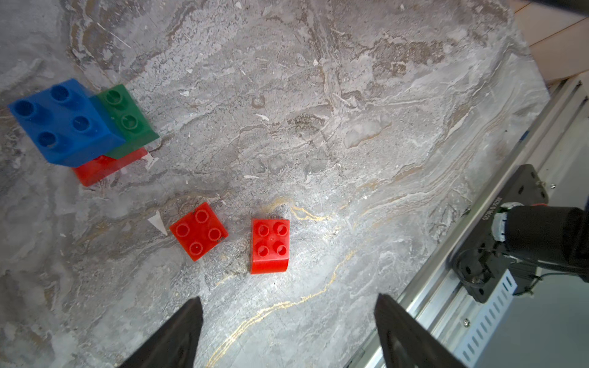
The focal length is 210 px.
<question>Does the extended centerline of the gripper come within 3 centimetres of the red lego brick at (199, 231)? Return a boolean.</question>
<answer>False</answer>
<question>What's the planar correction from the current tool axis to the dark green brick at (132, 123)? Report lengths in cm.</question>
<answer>10.1 left; 6.3 up</answer>
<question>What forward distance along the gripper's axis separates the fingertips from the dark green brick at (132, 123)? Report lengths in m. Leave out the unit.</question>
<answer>0.074</answer>
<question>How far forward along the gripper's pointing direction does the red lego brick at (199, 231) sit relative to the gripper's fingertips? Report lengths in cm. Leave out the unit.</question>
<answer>6.7</answer>
